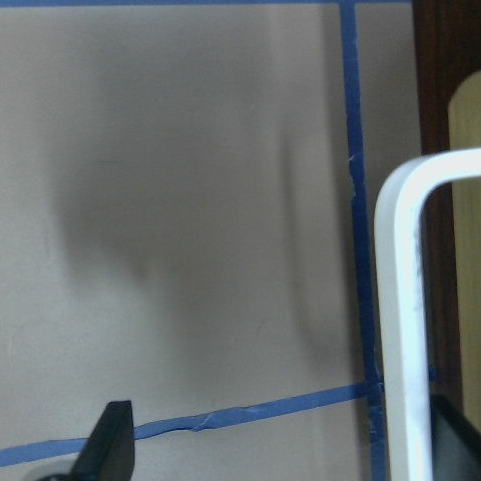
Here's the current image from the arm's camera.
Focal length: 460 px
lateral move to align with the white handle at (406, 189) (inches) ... 1.6 right
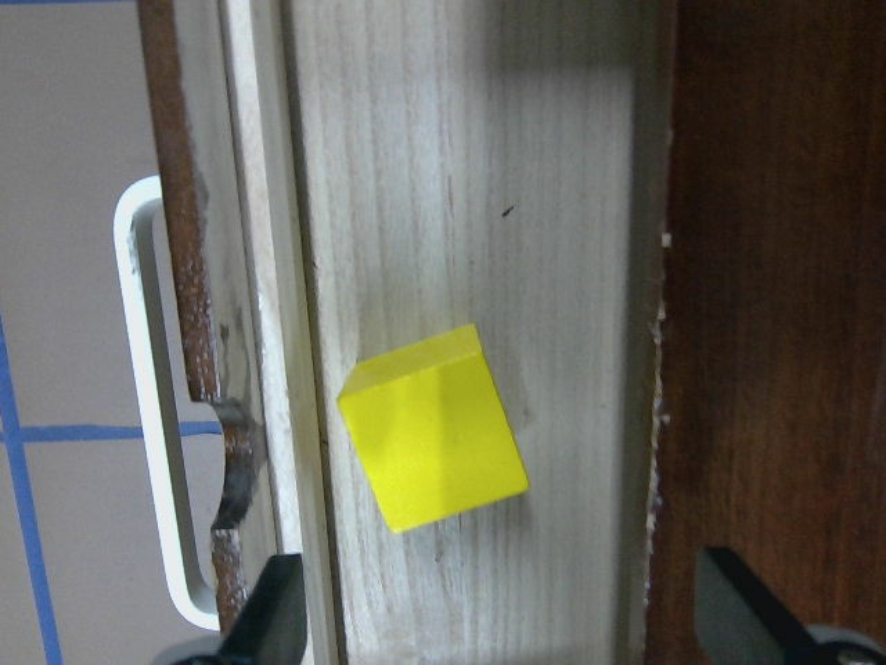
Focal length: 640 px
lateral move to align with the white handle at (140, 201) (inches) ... 4.3 left
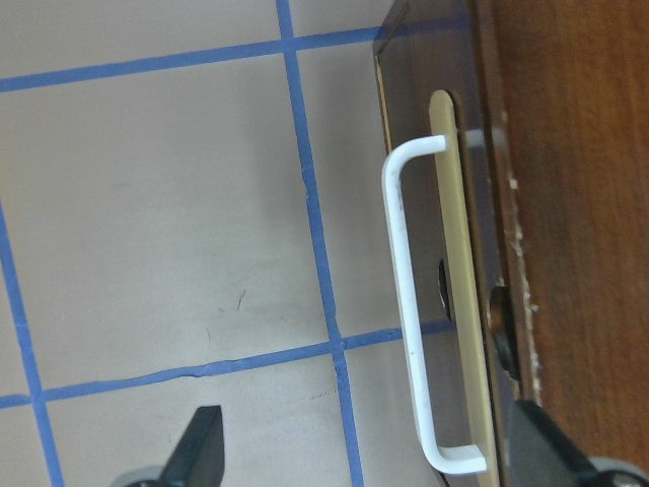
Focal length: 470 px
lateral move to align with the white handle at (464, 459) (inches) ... 2.2 right
